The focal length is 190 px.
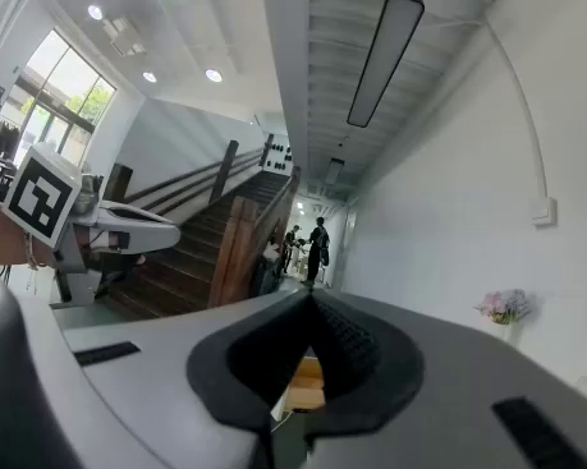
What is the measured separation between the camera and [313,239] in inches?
198.31

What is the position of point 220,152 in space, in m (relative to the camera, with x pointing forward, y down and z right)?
(3.466, -1.547, -1.460)

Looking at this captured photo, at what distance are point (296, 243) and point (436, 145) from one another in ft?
13.98

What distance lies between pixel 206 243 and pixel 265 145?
13.833 feet

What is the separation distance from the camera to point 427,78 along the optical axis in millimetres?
1067

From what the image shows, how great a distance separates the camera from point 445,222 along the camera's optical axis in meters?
0.97

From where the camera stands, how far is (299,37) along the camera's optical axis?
0.98 m

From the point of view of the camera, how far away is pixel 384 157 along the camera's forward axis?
2.42 meters

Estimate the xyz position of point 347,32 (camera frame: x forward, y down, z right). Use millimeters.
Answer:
(912, -1476, 370)

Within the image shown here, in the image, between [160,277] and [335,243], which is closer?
[160,277]

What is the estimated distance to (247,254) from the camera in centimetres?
145.5

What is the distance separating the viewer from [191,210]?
302.1 centimetres

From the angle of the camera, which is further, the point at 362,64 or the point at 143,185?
the point at 143,185

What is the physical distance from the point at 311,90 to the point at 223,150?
246.8cm

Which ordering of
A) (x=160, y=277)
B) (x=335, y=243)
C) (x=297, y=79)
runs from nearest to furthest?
(x=297, y=79)
(x=160, y=277)
(x=335, y=243)

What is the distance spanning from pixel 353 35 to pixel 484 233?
1.59 meters

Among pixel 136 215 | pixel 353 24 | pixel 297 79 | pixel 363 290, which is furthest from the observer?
pixel 363 290

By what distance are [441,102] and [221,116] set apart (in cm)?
348.6

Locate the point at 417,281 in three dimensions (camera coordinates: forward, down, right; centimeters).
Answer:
(117.7, 35.3, 82.9)

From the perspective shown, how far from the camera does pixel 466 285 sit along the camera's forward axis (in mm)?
725

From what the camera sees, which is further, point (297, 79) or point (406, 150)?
point (406, 150)

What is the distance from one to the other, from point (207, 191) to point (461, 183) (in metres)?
3.64

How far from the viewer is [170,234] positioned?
0.23 meters
